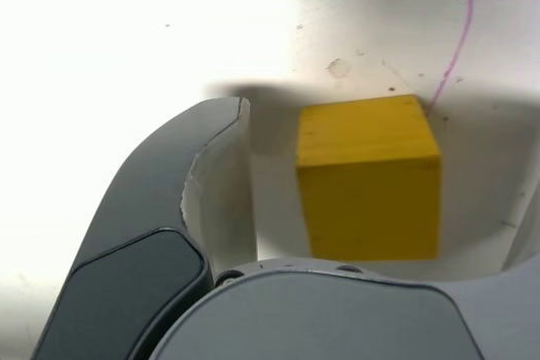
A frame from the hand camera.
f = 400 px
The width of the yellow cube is 40 mm.
